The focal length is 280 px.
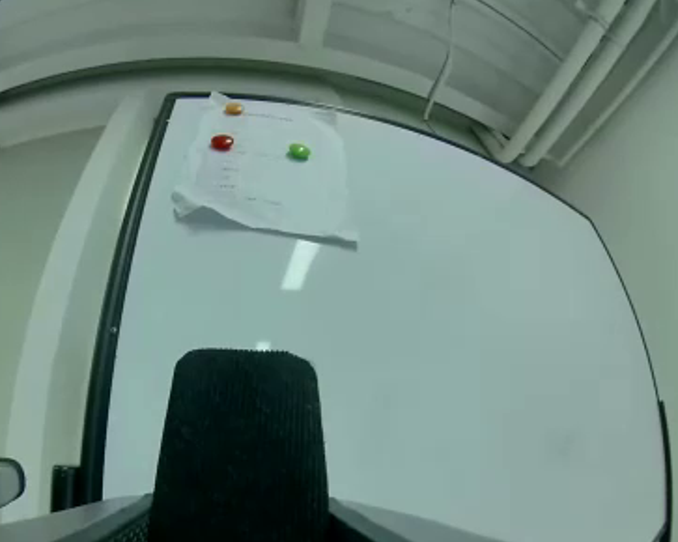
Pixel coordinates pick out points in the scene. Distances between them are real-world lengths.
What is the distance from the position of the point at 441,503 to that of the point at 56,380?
26.07 inches

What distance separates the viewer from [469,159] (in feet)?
2.07

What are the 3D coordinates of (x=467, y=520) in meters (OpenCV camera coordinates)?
(0.143, 0.218, 0.208)

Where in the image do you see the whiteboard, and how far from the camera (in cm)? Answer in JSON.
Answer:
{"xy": [447, 341], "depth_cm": 30.8}

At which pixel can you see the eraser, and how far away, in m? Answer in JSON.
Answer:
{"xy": [241, 513], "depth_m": 0.062}

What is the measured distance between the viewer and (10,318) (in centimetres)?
43.7

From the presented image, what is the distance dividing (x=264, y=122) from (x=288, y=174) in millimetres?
137

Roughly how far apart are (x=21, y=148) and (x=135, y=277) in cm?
152.6

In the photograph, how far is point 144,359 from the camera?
0.576 feet

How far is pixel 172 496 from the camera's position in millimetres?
58

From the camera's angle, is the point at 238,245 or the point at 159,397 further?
the point at 238,245

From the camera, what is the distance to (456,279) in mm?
372

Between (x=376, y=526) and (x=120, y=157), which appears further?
(x=120, y=157)

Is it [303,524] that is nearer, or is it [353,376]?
[303,524]

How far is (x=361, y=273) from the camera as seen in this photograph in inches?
12.20

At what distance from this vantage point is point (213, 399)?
82 mm

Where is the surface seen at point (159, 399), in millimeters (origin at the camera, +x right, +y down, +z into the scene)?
(-130, 92, 164)

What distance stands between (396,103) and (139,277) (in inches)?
74.40

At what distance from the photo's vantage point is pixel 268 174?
349mm
